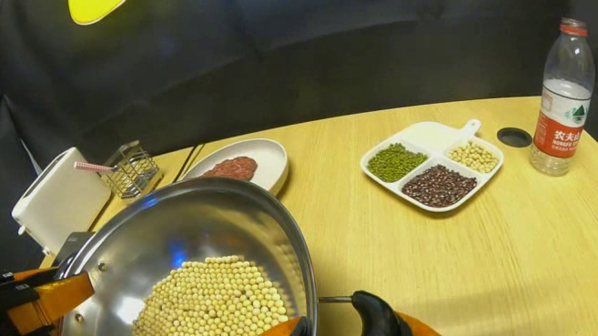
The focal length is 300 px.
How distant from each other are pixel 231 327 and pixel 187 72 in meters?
0.580

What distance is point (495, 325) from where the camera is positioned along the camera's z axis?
16.9cm

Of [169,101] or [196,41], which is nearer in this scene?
[196,41]

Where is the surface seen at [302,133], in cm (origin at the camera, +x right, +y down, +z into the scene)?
(0.6, -7.6, 56.1)

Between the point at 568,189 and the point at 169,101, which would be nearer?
the point at 568,189

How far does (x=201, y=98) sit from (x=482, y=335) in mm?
673

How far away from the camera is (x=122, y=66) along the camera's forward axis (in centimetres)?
57.9

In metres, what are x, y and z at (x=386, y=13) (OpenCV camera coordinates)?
(0.142, -0.321, 0.442)

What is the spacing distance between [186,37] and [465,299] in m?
0.675

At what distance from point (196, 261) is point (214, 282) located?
1.52 inches

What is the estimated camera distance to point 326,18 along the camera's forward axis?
1.546 ft

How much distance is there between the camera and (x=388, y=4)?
42.9 centimetres

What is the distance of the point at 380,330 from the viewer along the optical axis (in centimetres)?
9.6

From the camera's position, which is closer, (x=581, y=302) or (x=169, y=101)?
(x=581, y=302)

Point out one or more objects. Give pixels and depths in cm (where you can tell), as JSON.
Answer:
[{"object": "water bottle", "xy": [563, 101]}, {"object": "pot", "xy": [189, 243], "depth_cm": 25.6}]

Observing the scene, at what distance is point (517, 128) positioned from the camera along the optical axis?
0.375 metres

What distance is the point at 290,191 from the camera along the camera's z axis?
16.62 inches

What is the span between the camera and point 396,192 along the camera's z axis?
0.327 m
